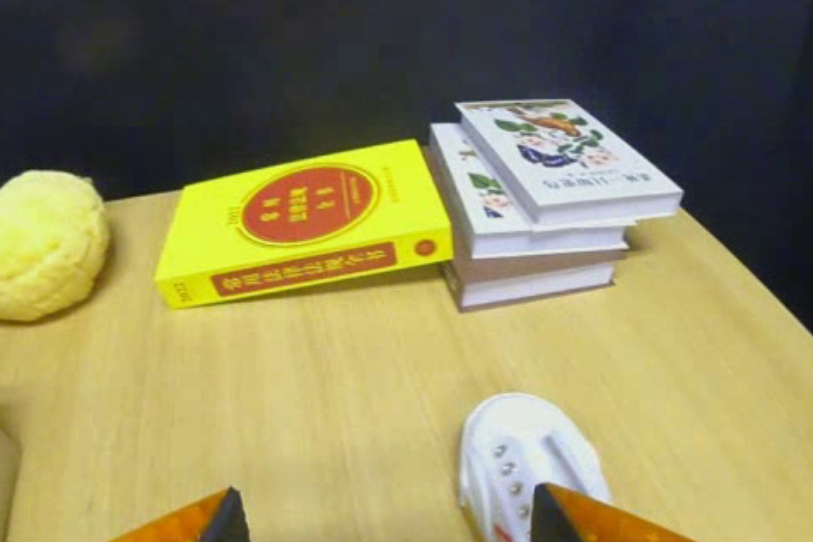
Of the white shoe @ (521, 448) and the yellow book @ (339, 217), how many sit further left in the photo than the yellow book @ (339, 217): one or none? none
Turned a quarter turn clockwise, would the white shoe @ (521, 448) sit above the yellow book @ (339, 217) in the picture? no
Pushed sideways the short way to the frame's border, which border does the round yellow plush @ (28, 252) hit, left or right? left
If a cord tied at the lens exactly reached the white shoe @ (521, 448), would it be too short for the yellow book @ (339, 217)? yes
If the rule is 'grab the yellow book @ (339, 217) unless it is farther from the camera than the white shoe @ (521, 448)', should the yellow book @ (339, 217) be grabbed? no
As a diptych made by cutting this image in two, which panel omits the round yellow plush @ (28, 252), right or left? right
